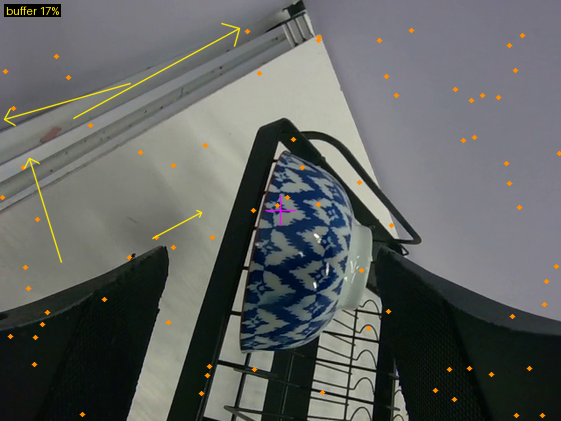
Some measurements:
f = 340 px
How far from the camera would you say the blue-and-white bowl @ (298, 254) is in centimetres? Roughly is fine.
15

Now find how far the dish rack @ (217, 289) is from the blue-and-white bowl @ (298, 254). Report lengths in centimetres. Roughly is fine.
5

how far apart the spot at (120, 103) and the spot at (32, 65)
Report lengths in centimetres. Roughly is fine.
7

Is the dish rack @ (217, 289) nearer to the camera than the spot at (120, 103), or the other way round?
dish rack @ (217, 289)

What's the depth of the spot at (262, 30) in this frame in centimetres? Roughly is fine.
47

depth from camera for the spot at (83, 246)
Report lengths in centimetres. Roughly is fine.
23

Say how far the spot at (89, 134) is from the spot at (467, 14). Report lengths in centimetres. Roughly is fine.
48

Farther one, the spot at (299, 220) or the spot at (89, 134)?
spot at (89, 134)

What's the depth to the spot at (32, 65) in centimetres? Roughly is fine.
22

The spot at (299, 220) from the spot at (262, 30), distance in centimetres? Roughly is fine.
41

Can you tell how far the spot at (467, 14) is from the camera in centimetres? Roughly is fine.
45

